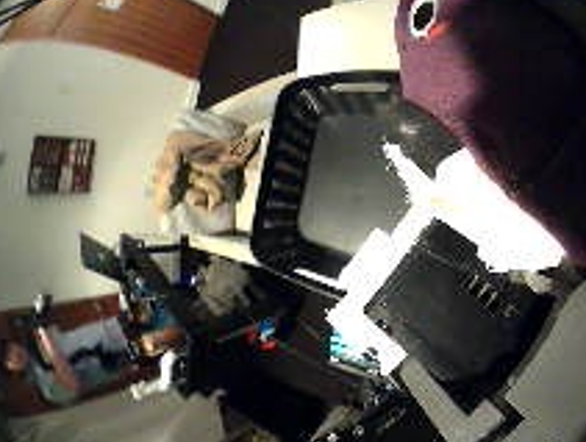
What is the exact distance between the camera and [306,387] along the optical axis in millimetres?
1232

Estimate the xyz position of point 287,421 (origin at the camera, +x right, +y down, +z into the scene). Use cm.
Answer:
(-3.4, 125.9, 96.3)

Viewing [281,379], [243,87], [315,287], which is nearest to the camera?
[315,287]

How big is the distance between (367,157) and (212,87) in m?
2.516

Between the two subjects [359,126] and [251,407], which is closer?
[359,126]

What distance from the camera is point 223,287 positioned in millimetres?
1190

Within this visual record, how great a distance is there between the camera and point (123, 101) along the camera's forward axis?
1681 mm

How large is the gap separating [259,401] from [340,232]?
1.435 metres

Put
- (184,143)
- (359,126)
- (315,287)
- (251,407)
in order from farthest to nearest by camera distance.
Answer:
(251,407), (184,143), (359,126), (315,287)

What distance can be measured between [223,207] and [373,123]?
0.849 metres

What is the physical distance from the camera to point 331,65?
0.471 m

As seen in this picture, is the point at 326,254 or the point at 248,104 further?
the point at 248,104

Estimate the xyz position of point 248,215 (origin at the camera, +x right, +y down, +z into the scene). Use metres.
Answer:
(-0.232, -0.031, 1.084)

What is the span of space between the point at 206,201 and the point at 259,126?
0.493m

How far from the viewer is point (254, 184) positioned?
106.6 centimetres

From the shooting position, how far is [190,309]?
0.760 metres

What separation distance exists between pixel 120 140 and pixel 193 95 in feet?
3.493

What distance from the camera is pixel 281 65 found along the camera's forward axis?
5.238ft

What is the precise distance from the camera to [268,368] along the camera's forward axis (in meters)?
1.426

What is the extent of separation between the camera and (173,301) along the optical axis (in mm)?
760

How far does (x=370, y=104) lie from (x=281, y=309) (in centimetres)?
104.2

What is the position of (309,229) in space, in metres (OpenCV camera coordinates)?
(0.039, 0.019, 0.485)

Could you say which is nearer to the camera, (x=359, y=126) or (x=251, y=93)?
(x=359, y=126)
